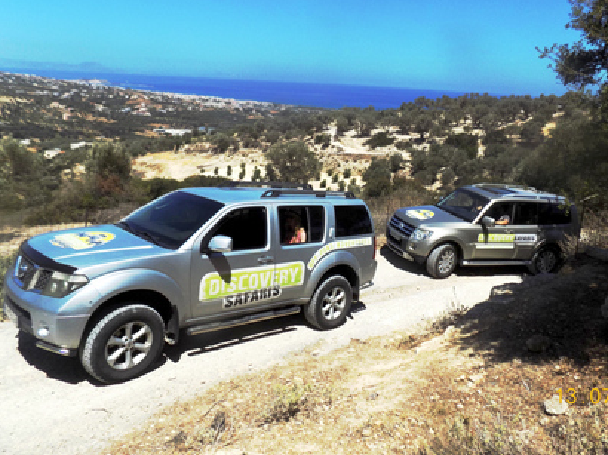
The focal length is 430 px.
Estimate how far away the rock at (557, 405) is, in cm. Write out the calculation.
Edges: (543, 405), (568, 405)
Physical size ≈ 21.7 cm
Apparent size = 568 − 543 = 25 px
Depth = focal length × physical size / apparent size = 430 × 21.7 / 25 = 373.2 cm
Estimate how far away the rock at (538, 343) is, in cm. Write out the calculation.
Edges: (525, 343), (551, 343)
Physical size ≈ 29.1 cm
Apparent size = 551 − 525 = 26 px
Depth = focal length × physical size / apparent size = 430 × 29.1 / 26 = 481.3 cm
